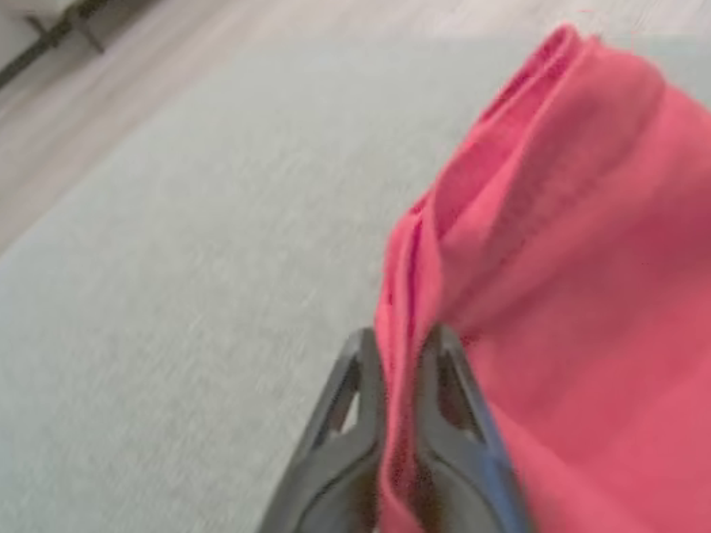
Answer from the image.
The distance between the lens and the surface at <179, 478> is 26.4 cm.
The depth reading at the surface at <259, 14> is 172.2 cm.
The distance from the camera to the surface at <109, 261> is 42.9 cm.
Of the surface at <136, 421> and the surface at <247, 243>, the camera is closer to the surface at <136, 421>.
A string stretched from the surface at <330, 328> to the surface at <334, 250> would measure 5.1 cm.
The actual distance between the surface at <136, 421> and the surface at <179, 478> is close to 4.9 cm.
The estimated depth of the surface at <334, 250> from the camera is 31.8 cm.
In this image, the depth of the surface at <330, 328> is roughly 27.9 cm.
